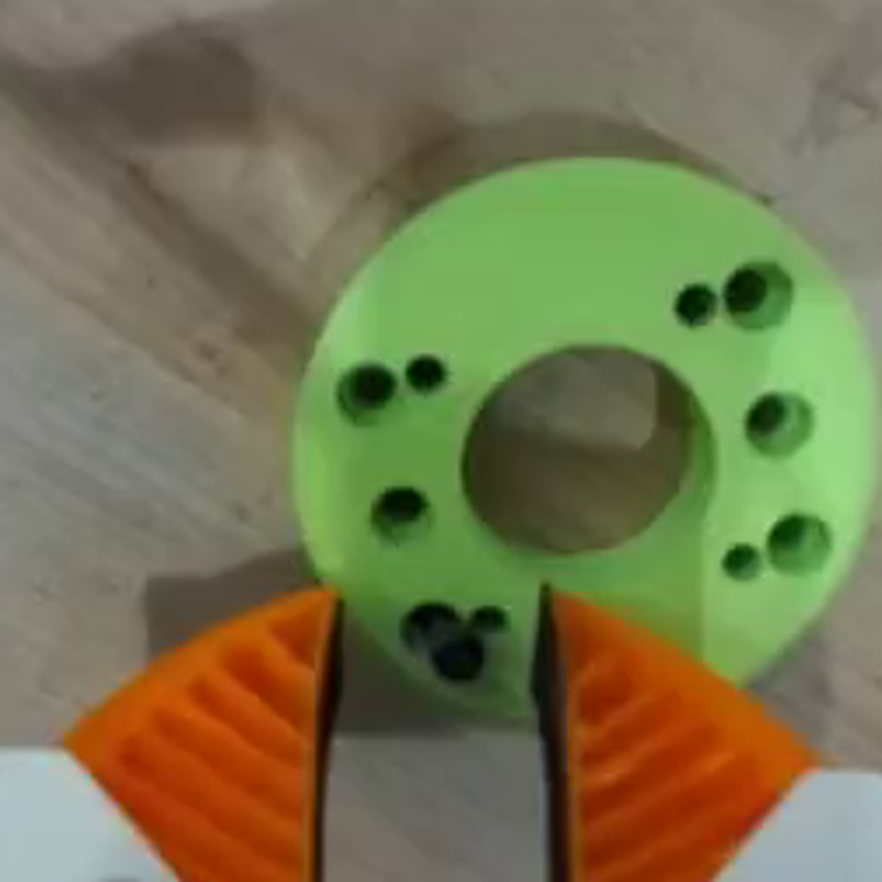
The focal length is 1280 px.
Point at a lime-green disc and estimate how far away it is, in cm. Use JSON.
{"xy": [582, 253], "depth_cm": 18.6}
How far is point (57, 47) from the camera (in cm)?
19.3
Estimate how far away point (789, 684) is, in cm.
23.0
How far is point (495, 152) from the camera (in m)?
0.20
